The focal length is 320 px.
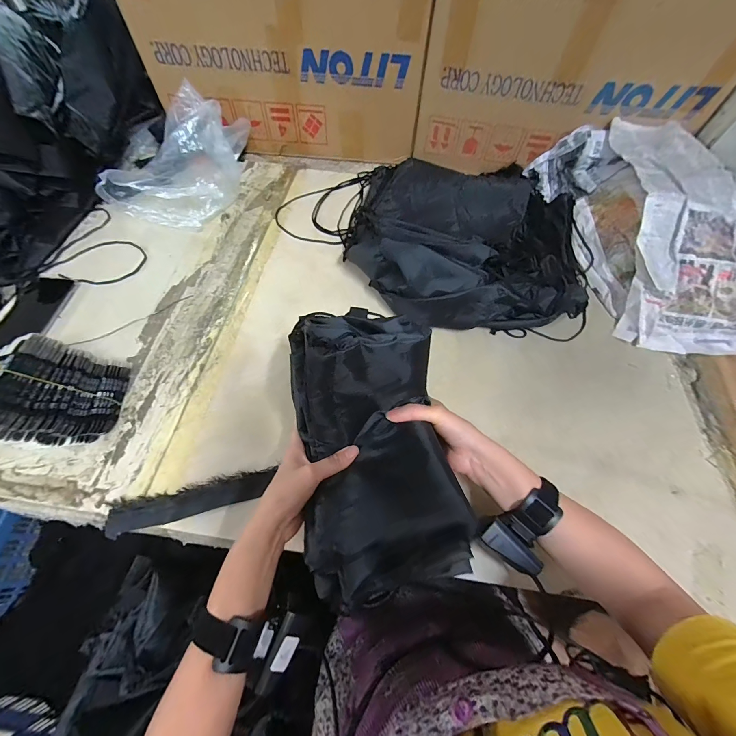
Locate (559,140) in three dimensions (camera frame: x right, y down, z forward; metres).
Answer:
(0.412, -0.489, 0.686)

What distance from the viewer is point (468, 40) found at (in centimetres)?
58.7

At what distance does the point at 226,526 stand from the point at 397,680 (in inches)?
9.78

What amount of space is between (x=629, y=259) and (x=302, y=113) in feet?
2.411

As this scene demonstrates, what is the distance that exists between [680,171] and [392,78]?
1.833ft

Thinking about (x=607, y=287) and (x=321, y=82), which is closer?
(x=607, y=287)

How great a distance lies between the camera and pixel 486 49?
1.941 feet

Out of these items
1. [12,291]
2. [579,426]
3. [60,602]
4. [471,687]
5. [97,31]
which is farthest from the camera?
[60,602]

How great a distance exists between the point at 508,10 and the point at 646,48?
0.255 meters

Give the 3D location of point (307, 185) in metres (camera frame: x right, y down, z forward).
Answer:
(-0.140, -0.420, 0.733)

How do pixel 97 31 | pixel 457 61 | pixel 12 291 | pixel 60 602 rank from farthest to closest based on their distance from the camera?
pixel 60 602 > pixel 97 31 > pixel 457 61 > pixel 12 291

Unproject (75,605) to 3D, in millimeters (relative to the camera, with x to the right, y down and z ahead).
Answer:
(-698, 566, 761)

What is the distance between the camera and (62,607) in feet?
2.512

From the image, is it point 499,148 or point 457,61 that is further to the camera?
point 499,148

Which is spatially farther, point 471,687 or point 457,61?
point 457,61

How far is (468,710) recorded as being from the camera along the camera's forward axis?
225mm

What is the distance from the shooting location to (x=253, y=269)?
603mm

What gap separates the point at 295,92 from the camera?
68.7 centimetres

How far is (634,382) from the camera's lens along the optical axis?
1.695 feet

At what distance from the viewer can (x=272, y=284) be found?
58.3 cm

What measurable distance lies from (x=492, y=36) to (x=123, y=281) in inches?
31.32

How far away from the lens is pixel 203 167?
0.697 metres

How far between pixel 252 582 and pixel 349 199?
71.3cm
